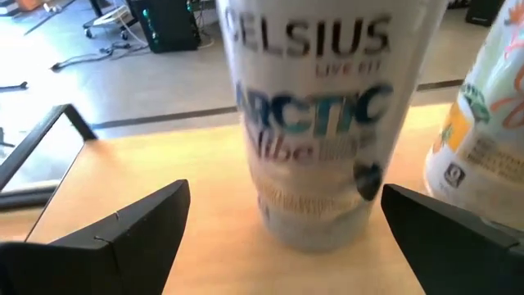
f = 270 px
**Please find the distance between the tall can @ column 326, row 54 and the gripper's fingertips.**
6.7cm.

